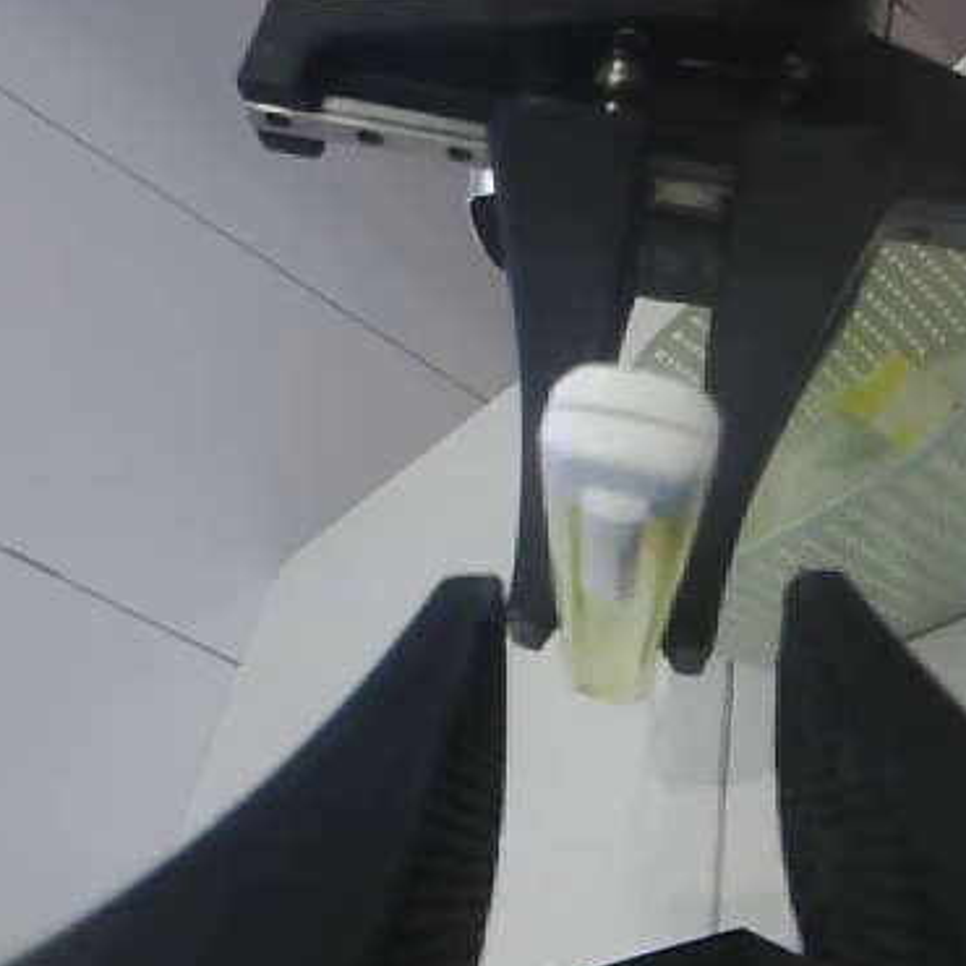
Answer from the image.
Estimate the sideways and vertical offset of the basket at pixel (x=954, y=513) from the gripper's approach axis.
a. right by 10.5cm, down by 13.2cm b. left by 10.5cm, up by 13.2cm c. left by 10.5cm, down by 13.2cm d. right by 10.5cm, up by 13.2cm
a
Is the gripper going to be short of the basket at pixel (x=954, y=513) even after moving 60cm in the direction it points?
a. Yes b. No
b
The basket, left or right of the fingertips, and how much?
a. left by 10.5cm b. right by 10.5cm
b
